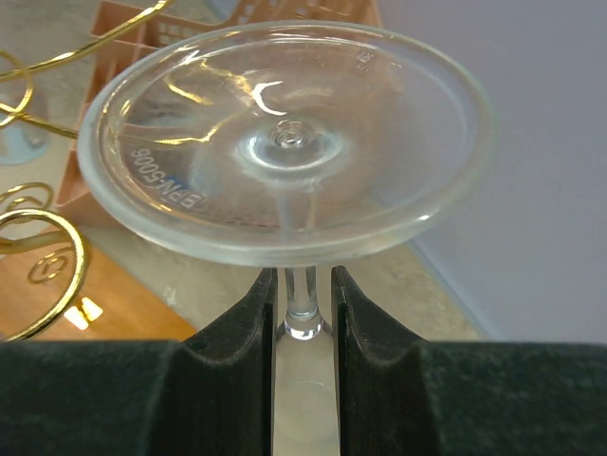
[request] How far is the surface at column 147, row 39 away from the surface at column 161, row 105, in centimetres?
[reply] 58.3 cm
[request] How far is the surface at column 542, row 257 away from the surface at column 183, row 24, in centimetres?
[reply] 61.9 cm
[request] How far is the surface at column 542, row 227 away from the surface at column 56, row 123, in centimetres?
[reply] 66.6 cm
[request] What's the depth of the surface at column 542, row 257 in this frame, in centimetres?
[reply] 48.0 cm
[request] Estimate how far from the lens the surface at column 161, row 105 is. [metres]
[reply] 0.090 m
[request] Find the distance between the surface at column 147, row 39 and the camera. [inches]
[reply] 22.2 in
